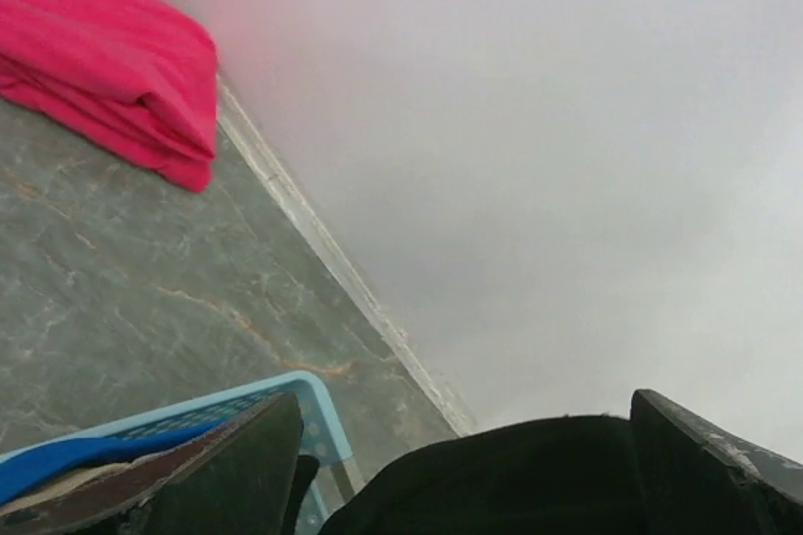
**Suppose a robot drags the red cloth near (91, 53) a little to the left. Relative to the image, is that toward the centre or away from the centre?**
away from the centre

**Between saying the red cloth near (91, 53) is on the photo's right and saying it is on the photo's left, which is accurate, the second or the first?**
the second

